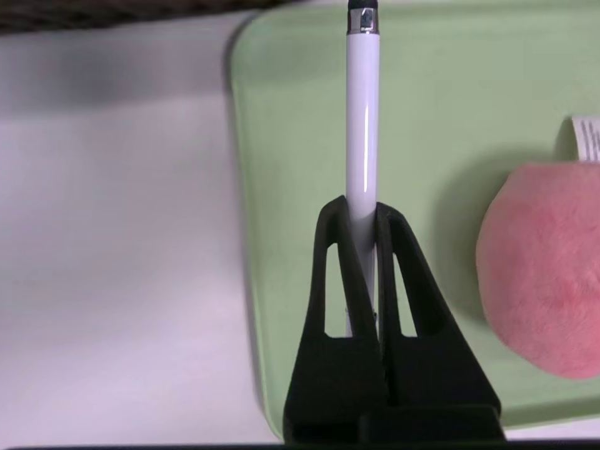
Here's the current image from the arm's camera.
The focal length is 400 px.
[request] What's the z-distance of the pen @ (362,125) from the camera, in centimeters?
[reply] 9.6 cm.
[request] does the camera sit more than 14 cm from the surface at (155,256)
[reply] Yep.
[request] Guess how far the surface at (122,317) is from the lens. Use centimeters.
[reply] 25.6 cm.
[request] In this photo, does the surface at (515,141) lie less than 10 cm from the point the shot was taken from?
[reply] Nope.
